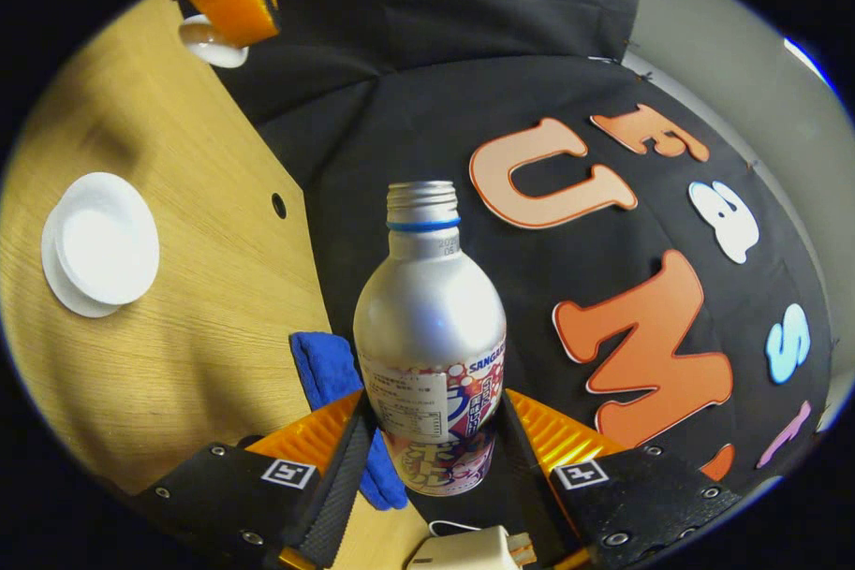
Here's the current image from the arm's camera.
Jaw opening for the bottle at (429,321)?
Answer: 2.1 in
